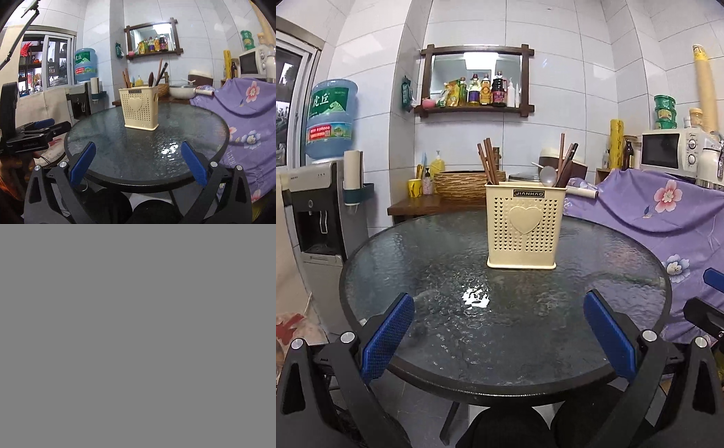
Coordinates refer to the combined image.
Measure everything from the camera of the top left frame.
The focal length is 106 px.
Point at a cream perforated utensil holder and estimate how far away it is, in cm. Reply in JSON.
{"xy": [140, 109], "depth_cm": 38.0}
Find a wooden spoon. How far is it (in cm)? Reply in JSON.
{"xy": [151, 79], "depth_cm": 34.2}
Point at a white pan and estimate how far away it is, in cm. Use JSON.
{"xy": [180, 92], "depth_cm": 87.1}
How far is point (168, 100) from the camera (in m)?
0.93
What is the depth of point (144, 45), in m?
1.19
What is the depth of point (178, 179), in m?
0.16
